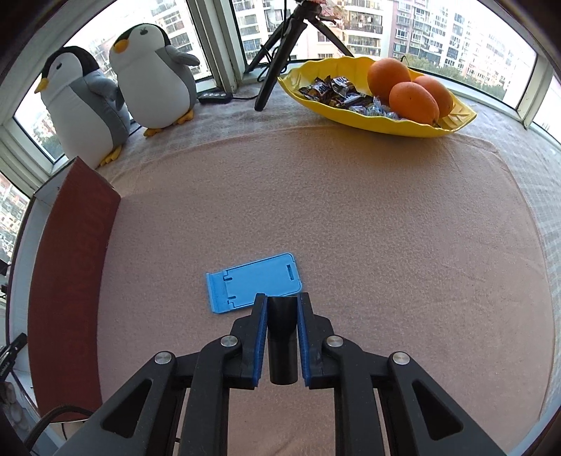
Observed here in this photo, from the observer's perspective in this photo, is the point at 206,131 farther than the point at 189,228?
Yes

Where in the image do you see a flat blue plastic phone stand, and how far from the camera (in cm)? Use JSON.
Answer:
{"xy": [254, 282], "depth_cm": 17.7}

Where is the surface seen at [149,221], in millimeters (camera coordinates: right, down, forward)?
(-158, -27, 223)

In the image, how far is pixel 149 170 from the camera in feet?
0.86

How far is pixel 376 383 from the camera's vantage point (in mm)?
61

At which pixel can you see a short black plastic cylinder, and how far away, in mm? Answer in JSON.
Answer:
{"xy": [282, 342], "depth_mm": 107}

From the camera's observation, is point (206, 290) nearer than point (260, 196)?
Yes

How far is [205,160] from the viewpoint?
248 mm

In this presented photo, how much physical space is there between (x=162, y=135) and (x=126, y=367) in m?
0.35

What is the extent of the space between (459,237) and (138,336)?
349mm

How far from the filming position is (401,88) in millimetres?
193

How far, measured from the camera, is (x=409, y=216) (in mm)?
187

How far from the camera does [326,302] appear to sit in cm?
16.8

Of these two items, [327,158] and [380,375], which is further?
[327,158]

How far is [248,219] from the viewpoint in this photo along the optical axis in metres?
0.21

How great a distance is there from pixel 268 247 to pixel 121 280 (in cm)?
17.7

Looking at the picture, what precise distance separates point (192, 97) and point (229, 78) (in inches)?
2.99

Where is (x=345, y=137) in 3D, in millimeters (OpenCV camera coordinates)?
(80, -132, 238)

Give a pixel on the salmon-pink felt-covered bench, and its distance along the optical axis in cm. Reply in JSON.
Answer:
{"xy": [386, 246], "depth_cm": 17.9}

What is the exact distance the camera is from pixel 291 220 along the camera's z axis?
20.0 centimetres
